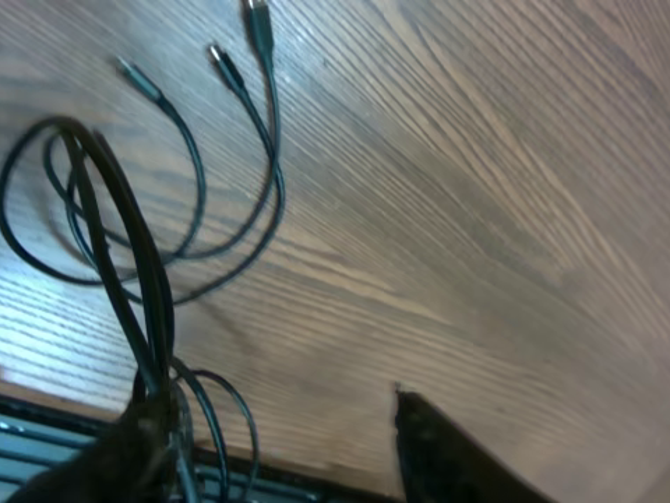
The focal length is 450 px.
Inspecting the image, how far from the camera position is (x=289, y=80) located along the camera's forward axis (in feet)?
0.959

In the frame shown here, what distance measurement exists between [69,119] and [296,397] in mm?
285

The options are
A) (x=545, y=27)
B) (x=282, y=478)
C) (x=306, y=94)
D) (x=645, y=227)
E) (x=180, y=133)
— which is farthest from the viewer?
(x=645, y=227)

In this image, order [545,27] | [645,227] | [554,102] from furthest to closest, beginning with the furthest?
[645,227], [554,102], [545,27]

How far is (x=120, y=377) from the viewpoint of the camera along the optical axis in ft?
1.064

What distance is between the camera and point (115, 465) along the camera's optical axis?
0.060 meters

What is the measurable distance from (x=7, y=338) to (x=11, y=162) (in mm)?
118

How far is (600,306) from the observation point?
0.539 metres

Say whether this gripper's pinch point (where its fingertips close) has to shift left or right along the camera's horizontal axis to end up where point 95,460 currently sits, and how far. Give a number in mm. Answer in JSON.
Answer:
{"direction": "left", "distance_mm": 24}

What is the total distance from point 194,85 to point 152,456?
246mm

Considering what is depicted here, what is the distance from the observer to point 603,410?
2.090 feet

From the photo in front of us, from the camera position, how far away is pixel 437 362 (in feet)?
1.520

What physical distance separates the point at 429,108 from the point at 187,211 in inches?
7.57

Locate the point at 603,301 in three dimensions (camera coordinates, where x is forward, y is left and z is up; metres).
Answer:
(0.537, -0.302, -0.056)

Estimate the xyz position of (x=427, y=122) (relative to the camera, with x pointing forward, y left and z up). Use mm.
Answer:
(349, -69, 97)

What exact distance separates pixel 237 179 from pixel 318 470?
0.312m

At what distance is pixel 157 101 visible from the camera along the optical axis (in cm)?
26.2

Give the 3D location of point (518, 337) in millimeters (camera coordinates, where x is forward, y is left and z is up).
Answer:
(501, -195, -92)

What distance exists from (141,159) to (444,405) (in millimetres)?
394

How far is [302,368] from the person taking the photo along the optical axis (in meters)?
0.394

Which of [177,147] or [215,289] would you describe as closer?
[177,147]

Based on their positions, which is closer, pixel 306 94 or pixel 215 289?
pixel 306 94

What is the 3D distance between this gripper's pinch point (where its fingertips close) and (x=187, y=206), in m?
0.230

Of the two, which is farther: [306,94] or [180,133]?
[306,94]

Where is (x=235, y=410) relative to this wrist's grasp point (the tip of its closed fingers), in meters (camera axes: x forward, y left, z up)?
(0.287, 0.076, -0.102)

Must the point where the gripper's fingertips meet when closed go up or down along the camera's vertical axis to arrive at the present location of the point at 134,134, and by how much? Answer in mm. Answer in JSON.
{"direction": "up", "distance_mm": 105}

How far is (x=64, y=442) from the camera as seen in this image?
12.01 inches
